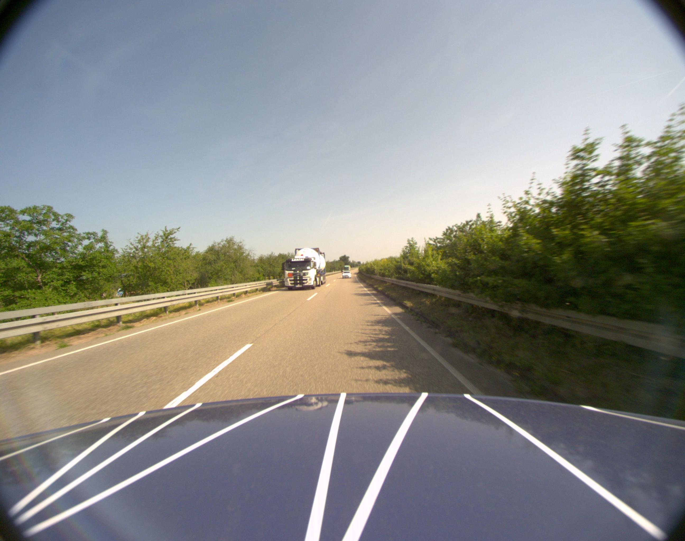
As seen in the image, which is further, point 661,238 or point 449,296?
point 449,296

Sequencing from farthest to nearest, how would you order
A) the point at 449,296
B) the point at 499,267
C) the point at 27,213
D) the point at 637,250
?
the point at 27,213 > the point at 449,296 > the point at 499,267 > the point at 637,250

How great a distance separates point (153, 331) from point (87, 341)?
1503 millimetres

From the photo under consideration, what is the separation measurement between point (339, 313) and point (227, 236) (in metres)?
48.9

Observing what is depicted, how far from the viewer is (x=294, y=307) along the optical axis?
11484 millimetres

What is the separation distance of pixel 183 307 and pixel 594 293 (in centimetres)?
1353

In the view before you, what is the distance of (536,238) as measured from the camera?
144 inches

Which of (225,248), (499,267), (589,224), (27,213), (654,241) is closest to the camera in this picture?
(654,241)

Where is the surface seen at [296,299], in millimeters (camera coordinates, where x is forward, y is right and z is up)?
(14579, -2882, -1586)

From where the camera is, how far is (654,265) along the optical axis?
2.30 m

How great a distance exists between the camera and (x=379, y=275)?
23824 millimetres

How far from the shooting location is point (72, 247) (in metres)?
28.9

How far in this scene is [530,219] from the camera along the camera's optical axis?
4.26m

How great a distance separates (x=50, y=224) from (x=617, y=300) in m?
41.8

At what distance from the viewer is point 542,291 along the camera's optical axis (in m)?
3.69

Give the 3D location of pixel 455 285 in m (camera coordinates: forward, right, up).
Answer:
(6.30, 2.92, -0.34)

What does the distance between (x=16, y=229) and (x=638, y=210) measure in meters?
44.3

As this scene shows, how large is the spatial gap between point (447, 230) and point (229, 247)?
42.5 meters

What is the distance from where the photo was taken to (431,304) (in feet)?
29.3

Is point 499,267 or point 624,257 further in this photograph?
point 499,267

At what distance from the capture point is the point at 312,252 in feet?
79.3

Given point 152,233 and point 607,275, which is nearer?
point 607,275

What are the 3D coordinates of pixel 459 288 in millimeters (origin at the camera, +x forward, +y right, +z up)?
(6190, 2971, -389)
